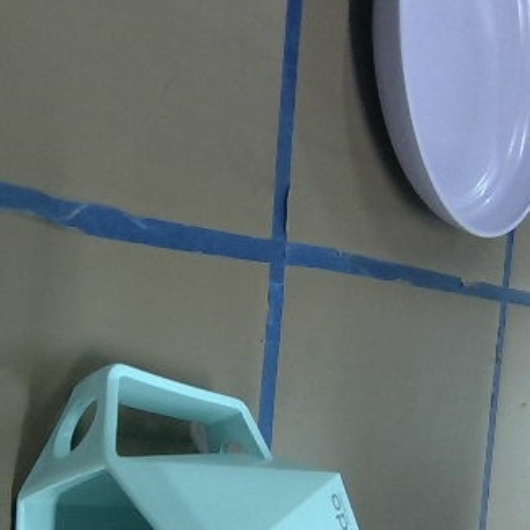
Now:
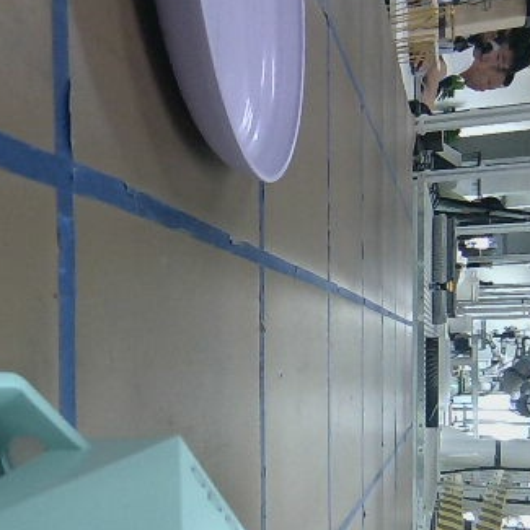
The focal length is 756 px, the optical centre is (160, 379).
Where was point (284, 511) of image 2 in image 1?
out of view
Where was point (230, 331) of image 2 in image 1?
[454, 363]
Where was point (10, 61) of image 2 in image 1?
[239, 181]
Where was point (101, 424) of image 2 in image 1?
[296, 435]
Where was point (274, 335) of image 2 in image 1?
[517, 366]
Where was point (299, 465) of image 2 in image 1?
out of view
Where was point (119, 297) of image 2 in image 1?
[323, 339]
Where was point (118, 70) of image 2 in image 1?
[339, 164]
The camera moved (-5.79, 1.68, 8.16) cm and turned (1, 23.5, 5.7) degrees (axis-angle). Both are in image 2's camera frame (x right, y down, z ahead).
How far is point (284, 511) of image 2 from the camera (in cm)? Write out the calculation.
Match in image 1: out of view, so can't triangulate
Depth by eye ≈ 51.8 cm
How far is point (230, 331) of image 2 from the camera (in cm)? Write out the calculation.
Match in image 1: (454, 363)
Lens distortion: small
With the camera's turn undone = (454, 363) rotated by (-1, -23.5, -5.7) degrees = (129, 365)
Disparity in x = 129 - 230 = -101 px
Pixels from centre = 129 - 160 = -31 px
Depth = (focal length * move right - pixels from centre * move ahead) / disparity = (756 * (-5.79) - (-31) * 8.16) / (-101) = (-4377.24 - (-252.96)) / (-101) = -4124.28 / (-101) = 40.8 cm
